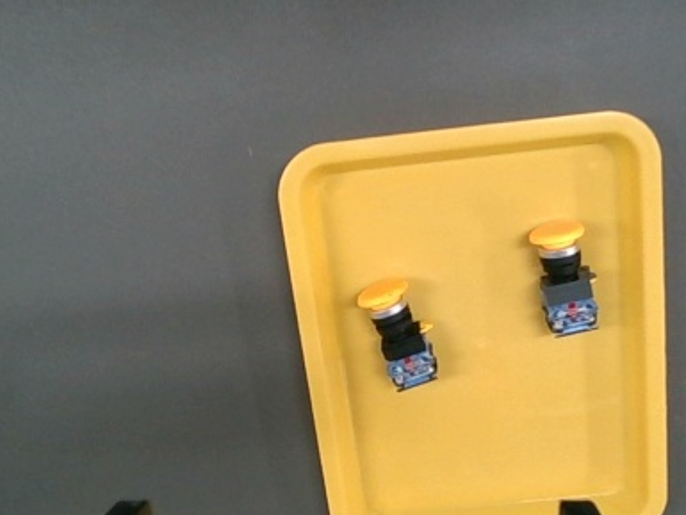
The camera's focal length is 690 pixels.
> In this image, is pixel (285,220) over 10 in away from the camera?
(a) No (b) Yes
b
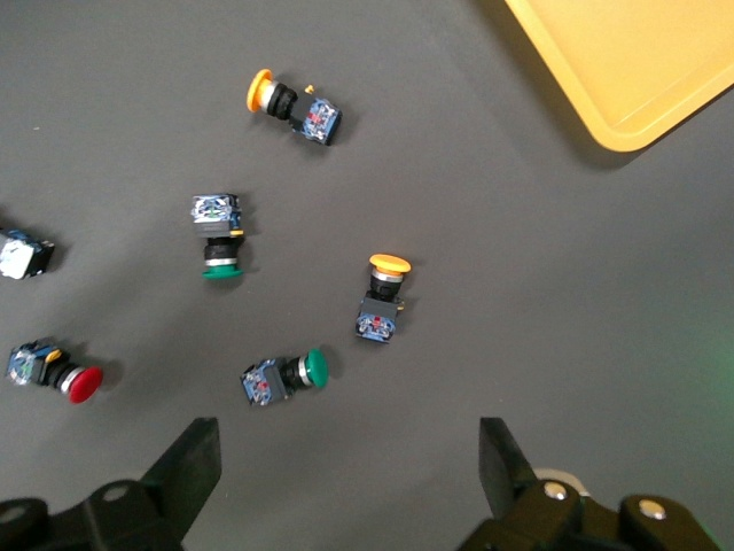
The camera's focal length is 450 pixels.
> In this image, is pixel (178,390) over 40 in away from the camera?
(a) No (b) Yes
a
